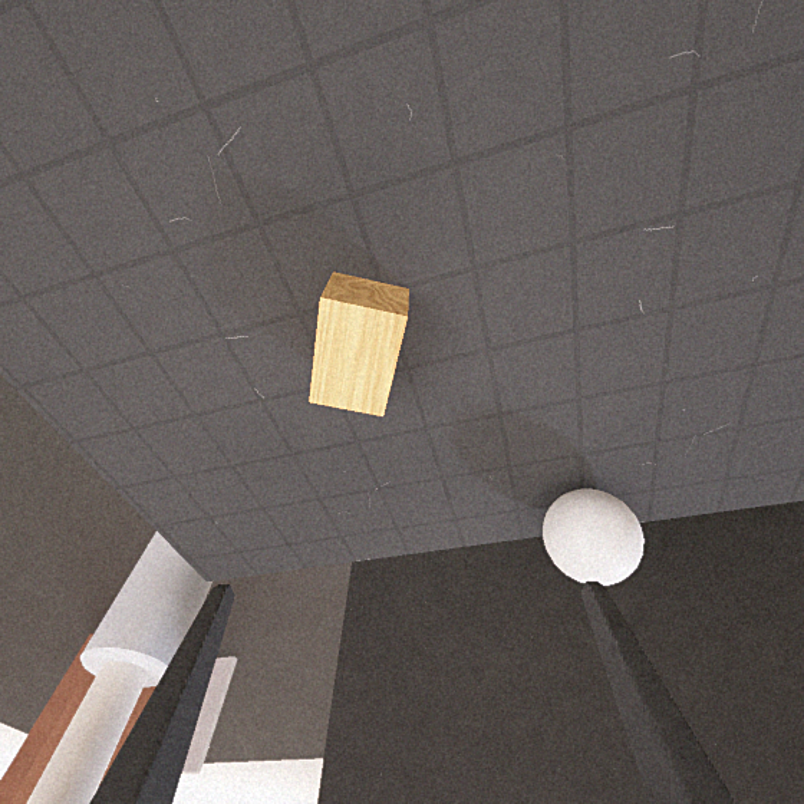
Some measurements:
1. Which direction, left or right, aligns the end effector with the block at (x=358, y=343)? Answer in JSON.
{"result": "left"}
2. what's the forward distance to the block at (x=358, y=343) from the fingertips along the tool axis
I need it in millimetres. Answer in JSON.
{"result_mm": 93}
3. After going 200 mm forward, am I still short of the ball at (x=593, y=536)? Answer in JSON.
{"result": false}
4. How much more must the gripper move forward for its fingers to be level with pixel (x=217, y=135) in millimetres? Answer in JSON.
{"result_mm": 125}
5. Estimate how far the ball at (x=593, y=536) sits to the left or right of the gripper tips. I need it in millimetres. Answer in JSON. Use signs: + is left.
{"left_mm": -106}
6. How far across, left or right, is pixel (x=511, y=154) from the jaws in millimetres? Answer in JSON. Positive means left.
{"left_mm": -42}
